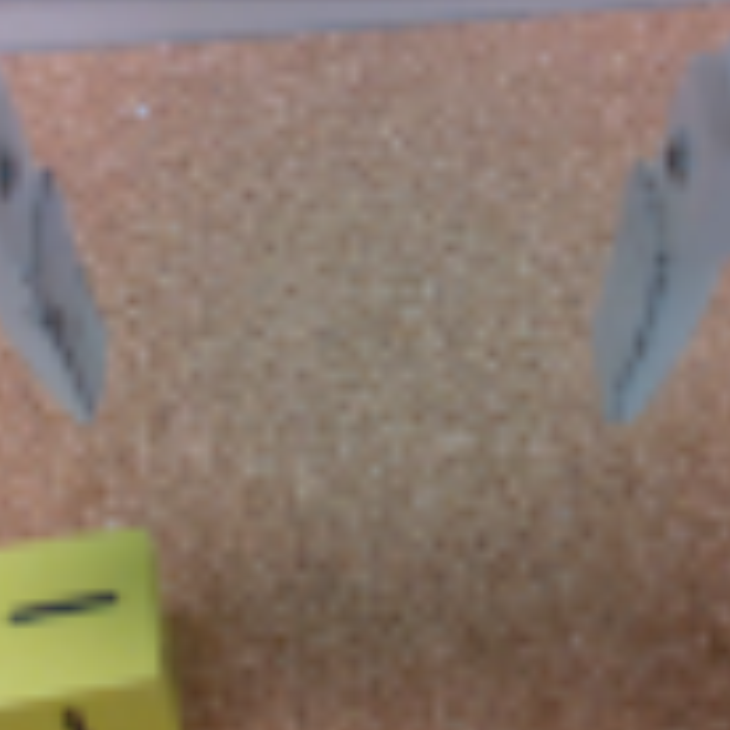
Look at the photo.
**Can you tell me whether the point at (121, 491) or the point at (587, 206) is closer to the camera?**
the point at (121, 491)

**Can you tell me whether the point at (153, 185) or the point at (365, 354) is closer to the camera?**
the point at (365, 354)

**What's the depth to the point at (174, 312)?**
31.4 centimetres

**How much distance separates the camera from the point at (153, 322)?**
31.1 centimetres

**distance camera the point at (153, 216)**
34.0 centimetres

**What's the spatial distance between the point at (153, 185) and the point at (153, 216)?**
1.5 centimetres

